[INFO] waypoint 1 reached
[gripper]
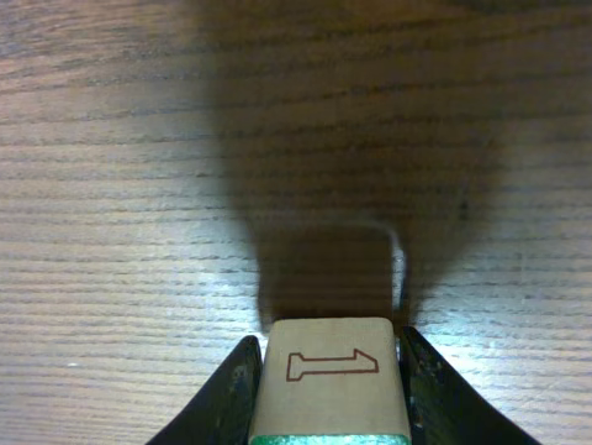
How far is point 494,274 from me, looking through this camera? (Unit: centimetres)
Point 494,274 has a depth from the camera of 8.6 cm.
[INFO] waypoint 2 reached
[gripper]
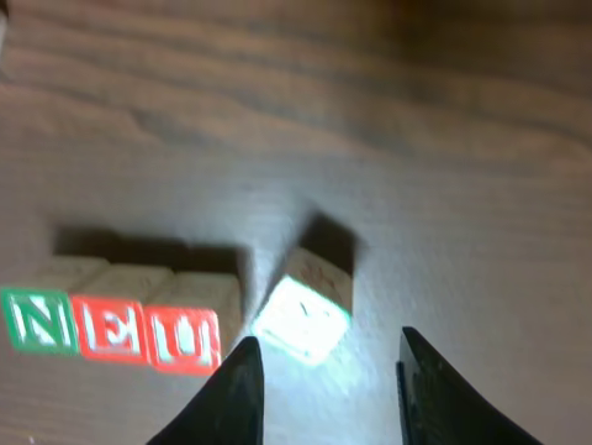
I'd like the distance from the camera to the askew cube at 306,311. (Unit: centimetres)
The distance between the lens and the askew cube at 306,311 is 14.3 cm.
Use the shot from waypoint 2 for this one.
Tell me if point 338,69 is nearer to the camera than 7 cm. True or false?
false
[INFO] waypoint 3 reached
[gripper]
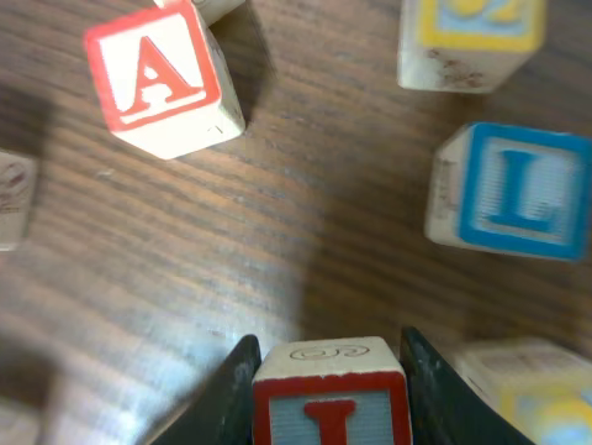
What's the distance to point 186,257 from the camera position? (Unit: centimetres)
From where the picture was taken, point 186,257 is about 13.1 cm away.
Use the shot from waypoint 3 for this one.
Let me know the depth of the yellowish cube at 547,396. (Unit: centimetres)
The depth at the yellowish cube at 547,396 is 9.1 cm.
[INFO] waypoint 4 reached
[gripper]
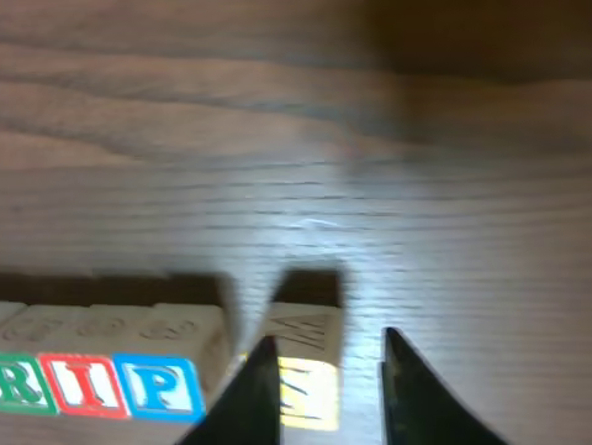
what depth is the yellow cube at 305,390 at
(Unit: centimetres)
The distance between the lens and the yellow cube at 305,390 is 13.0 cm.
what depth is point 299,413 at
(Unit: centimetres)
The camera is separated from point 299,413 by 13.4 cm.
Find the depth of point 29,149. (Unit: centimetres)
In this image, the depth of point 29,149 is roughly 15.2 cm.
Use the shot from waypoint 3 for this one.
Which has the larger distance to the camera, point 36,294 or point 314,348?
Between point 36,294 and point 314,348, the one lying at greater depth is point 36,294.
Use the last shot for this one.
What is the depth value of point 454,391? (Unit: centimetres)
The image puts point 454,391 at a depth of 15.7 cm.
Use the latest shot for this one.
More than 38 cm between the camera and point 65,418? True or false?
false
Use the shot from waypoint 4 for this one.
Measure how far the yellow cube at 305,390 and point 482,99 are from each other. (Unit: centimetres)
Going straight from the yellow cube at 305,390 to point 482,99 covers 10.6 cm.
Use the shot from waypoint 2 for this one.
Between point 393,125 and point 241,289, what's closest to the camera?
Of point 393,125 and point 241,289, nearest the camera position is point 393,125.
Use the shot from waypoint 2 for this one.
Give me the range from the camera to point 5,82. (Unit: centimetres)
The distance from the camera to point 5,82 is 17.0 cm.
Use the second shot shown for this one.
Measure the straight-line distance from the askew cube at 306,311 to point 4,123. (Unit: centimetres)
The estimated distance from point 4,123 to the askew cube at 306,311 is 15.1 cm.
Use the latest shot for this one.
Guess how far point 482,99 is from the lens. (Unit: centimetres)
The distance from the camera to point 482,99 is 11.5 cm.
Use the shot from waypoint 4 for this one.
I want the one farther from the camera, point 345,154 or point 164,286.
Comparing point 345,154 with point 164,286, the object at greater depth is point 164,286.
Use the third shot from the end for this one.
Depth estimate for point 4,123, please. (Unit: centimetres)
Along the camera's viewing axis, point 4,123 is 17.6 cm out.
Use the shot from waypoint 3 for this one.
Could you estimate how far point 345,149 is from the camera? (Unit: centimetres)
Seen from the camera, point 345,149 lies at a depth of 12.8 cm.
